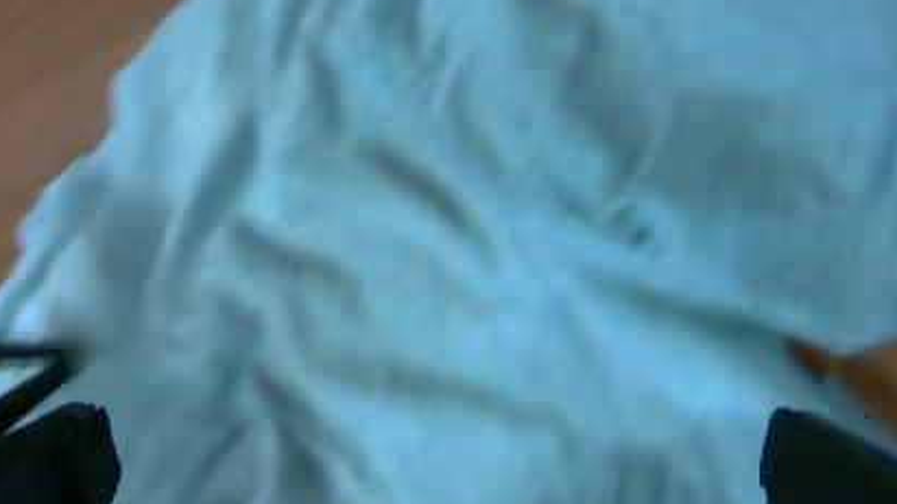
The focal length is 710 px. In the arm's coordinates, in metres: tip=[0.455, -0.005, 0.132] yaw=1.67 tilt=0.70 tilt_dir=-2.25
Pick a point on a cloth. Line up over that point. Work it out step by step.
Cloth: pixel (559, 136)
Going straight down, the gripper lands at: (678, 310)
Error right in the picture: about -0.039 m
Error up in the picture: about 0.056 m
Picture right, in the arm's axes = (cos(yaw), sin(yaw)) = (cos(1.67), sin(1.67)) = (-0.099, 0.995)
Picture up, in the arm's axes = (-sin(yaw), cos(yaw)) = (-0.995, -0.099)
Move = error right * picture right + error up * picture up = -0.039 * (-0.099, 0.995) + 0.056 * (-0.995, -0.099) = (-0.052, -0.044) m
New position = tip + move = (0.455, -0.005) + (-0.052, -0.044) = (0.403, -0.049) m
Length of the move = sqrt((-0.052)^2 + (-0.044)^2) = 0.068 m
Lined up before moving (within 0.02 m)? 0.068 >= 0.02, so no
